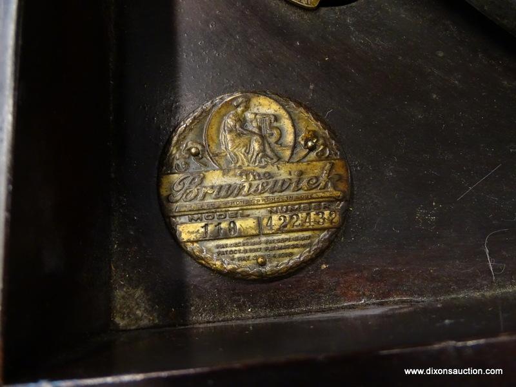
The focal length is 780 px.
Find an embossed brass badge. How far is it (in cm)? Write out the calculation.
Pixel: (253, 184)
Edges: (166, 148), (342, 222)
Apparent size = sqrt((342 - 166)^2 + (222 - 148)^2) = 191 px
Actual size: about 5.6 cm
Depth = focal length * actual size / apparent size = 780 * 5.6 / 191 = 22.9 cm
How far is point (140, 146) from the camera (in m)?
0.231
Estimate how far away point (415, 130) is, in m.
0.236
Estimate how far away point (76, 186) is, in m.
0.211
